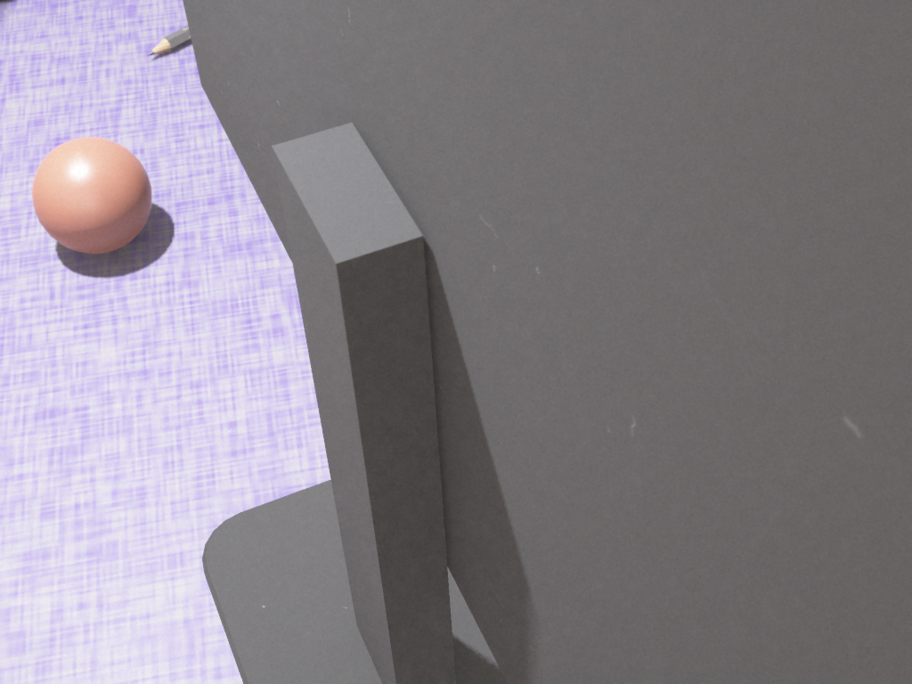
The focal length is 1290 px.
distance camera to point x=248, y=644: 57cm.
depth at the ball located at x=92, y=195: 71cm.
depth excess of point x=410, y=284 over point x=861, y=607: 17cm.
point x=824, y=346 depth value: 17cm.
point x=463, y=402 distance from viewpoint: 37cm.
depth of point x=419, y=572: 46cm.
